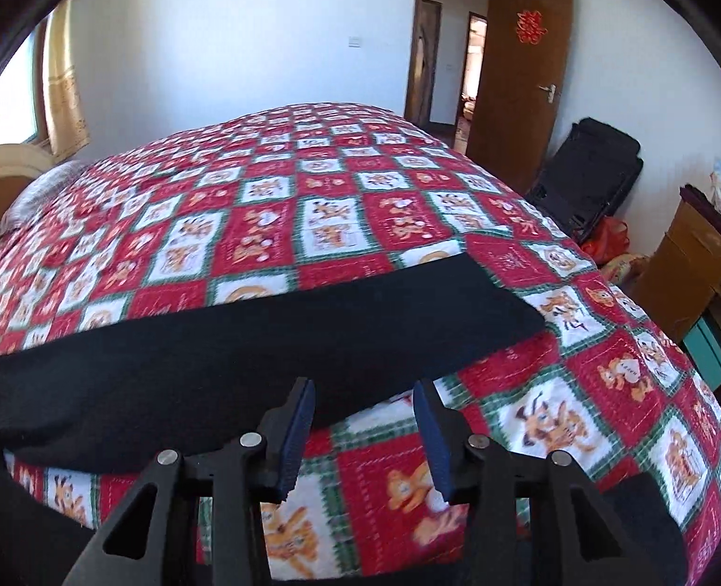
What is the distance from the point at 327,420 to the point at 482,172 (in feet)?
2.014

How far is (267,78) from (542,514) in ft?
7.685

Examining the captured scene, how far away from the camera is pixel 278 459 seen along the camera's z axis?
0.209 ft

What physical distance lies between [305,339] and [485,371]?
5.50 inches

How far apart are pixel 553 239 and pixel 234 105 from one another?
2.191 meters

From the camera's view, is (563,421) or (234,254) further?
(234,254)

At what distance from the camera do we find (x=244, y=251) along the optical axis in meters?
0.317

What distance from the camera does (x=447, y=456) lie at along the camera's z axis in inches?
2.69

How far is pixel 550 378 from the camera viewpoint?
17.4 centimetres

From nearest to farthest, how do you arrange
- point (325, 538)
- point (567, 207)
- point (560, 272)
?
1. point (325, 538)
2. point (560, 272)
3. point (567, 207)

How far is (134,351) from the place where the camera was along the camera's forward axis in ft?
0.661

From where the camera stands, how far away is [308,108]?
106.1cm

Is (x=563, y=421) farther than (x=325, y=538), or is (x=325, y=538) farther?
(x=563, y=421)

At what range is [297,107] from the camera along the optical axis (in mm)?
1109

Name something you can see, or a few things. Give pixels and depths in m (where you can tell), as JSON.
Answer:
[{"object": "black bag", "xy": [589, 173], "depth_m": 1.251}, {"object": "brown door", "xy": [522, 80]}]

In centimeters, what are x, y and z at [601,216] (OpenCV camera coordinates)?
(139.2, -46.7, 119.7)

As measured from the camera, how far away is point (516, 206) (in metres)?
0.447

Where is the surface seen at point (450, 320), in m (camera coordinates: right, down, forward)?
(0.075, 0.023, 0.233)
